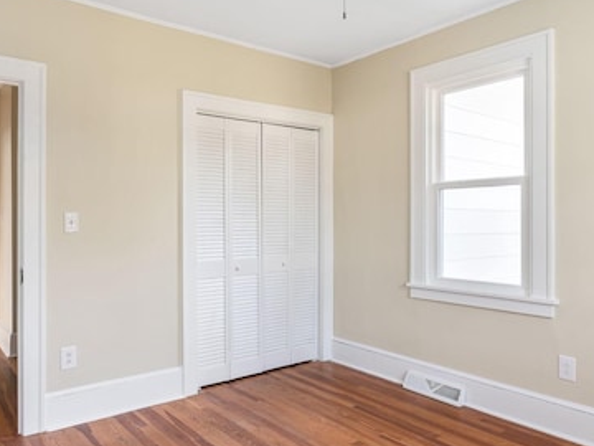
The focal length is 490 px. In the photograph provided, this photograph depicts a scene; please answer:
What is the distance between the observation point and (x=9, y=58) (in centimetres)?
272

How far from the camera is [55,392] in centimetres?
286

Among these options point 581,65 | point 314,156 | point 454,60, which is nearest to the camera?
point 581,65

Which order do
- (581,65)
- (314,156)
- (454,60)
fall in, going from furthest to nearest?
1. (314,156)
2. (454,60)
3. (581,65)

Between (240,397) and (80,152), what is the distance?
1.94m

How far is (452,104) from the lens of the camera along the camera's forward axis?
137 inches

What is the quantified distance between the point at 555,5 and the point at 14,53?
3096 mm

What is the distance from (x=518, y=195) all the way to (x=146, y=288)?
247 cm

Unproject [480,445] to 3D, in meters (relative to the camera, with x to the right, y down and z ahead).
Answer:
(1.01, 1.23, 2.72)

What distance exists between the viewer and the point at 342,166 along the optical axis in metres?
4.23

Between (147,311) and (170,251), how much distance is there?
426 mm

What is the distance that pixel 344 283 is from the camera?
4228 millimetres

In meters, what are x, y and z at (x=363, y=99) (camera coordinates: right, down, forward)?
(0.54, -1.01, 4.04)

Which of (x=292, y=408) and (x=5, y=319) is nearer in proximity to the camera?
(x=292, y=408)

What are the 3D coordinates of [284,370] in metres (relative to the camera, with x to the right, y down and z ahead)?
(-0.11, 1.21, 4.00)

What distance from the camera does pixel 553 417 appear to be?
113 inches

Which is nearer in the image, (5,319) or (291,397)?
(291,397)

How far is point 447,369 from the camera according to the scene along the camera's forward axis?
11.2ft

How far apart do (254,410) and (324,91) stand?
266 cm

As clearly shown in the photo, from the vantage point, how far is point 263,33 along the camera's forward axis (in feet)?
11.7

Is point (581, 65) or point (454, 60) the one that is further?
point (454, 60)

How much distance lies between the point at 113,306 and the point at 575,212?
281cm

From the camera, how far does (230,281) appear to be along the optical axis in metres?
3.73
